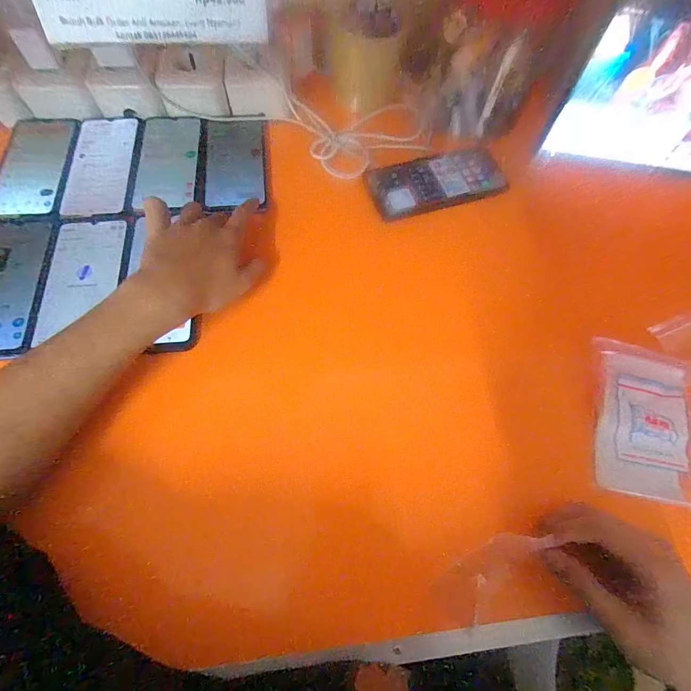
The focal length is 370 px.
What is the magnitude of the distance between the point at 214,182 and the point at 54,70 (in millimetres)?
233

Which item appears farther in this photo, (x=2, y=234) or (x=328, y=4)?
(x=328, y=4)

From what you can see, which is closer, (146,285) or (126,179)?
(146,285)

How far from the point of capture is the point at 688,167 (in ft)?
1.574

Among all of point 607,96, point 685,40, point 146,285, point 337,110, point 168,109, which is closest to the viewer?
point 146,285

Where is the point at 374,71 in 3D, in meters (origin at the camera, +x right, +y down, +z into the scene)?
(0.039, -0.365, 0.490)

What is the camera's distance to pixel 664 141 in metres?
0.462

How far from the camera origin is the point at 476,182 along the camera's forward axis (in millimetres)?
454

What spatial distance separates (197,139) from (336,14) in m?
0.240

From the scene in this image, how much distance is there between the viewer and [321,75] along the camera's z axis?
508 millimetres

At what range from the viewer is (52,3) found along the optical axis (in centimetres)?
12.9

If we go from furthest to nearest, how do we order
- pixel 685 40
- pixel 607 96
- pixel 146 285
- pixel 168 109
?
pixel 168 109 → pixel 607 96 → pixel 685 40 → pixel 146 285

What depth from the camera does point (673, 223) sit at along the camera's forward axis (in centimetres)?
53.1

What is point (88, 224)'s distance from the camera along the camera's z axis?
40.7 cm

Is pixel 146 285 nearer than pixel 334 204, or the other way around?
pixel 146 285

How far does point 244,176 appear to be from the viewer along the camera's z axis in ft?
1.462

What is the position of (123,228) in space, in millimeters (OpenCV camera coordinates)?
(-245, -129, 408)

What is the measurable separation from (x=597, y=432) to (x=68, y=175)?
63.3cm

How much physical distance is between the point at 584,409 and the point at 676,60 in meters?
0.381

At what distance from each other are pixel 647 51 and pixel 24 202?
69.2cm

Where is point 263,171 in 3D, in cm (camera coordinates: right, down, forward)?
(-10.1, -21.4, 45.2)

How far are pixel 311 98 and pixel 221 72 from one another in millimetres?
124

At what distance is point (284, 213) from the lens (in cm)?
43.4
